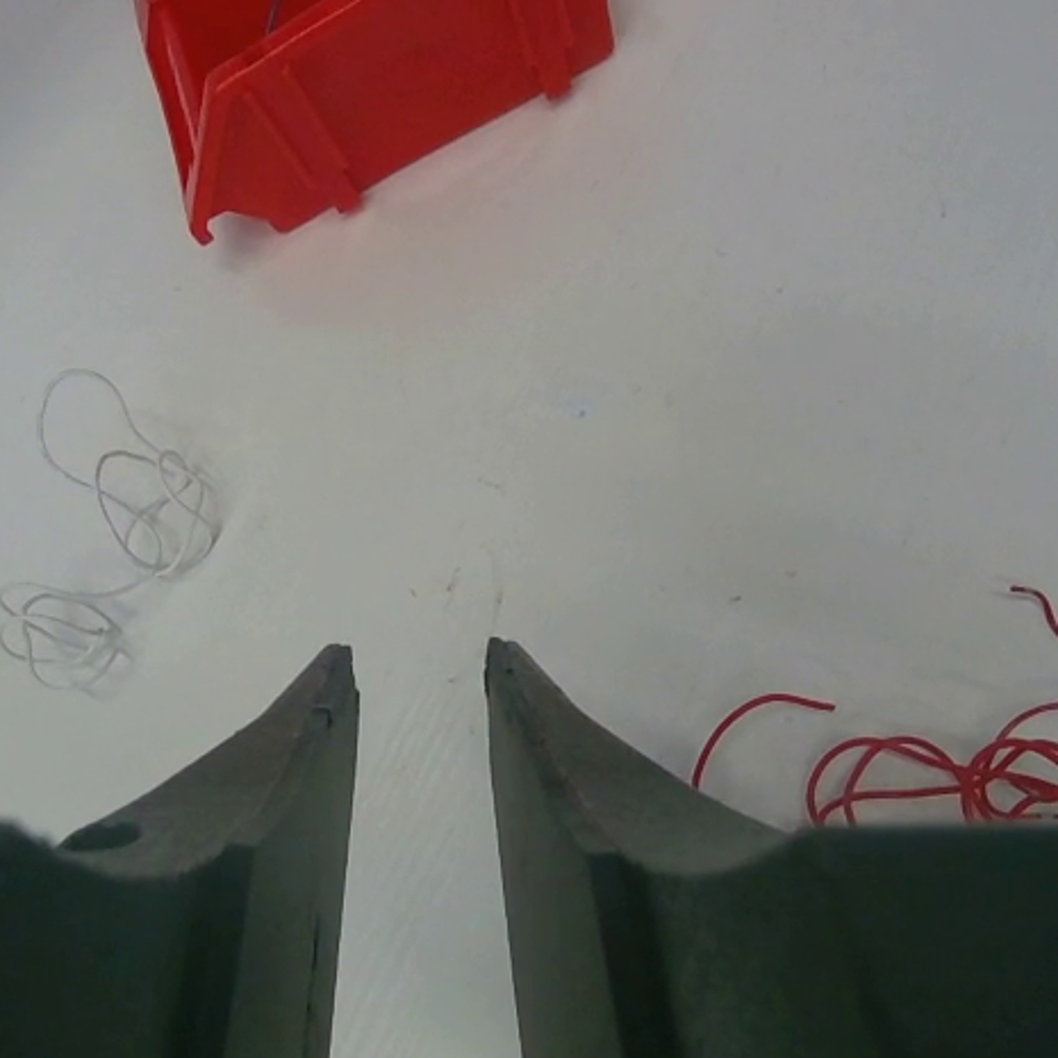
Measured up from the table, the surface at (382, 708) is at 0.000 m.
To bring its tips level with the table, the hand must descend 0.120 m.
